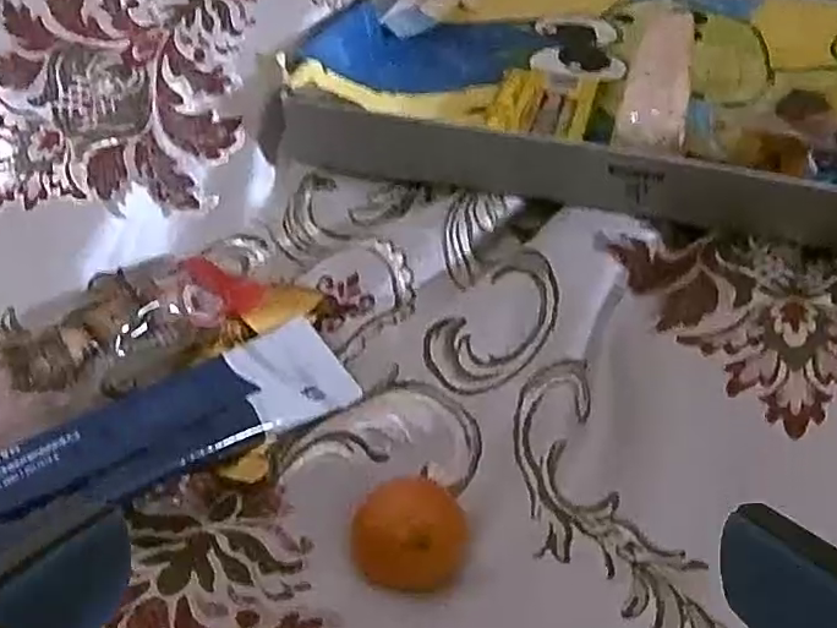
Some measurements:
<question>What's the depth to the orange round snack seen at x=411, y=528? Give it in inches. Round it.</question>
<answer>about 11 inches</answer>
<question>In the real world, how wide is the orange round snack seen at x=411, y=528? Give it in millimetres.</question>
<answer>about 37 millimetres</answer>
